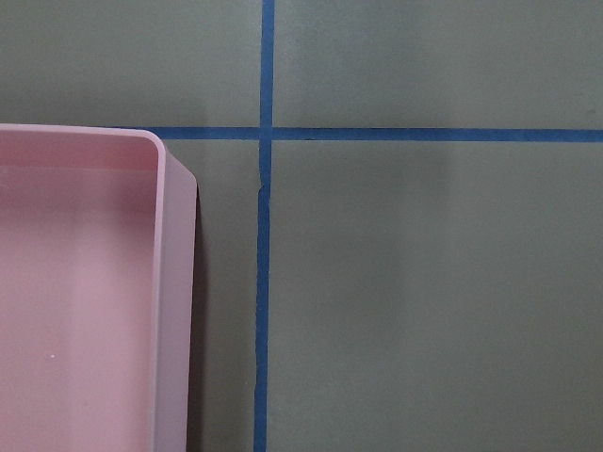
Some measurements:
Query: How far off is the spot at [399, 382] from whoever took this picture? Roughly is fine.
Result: 0.35 m
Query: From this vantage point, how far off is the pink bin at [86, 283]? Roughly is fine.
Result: 0.35 m
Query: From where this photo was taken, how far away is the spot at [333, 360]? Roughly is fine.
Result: 0.35 m
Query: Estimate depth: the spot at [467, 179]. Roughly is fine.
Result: 0.35 m
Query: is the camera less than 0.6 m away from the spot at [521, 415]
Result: yep
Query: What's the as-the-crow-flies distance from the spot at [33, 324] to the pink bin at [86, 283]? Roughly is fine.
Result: 0.05 m
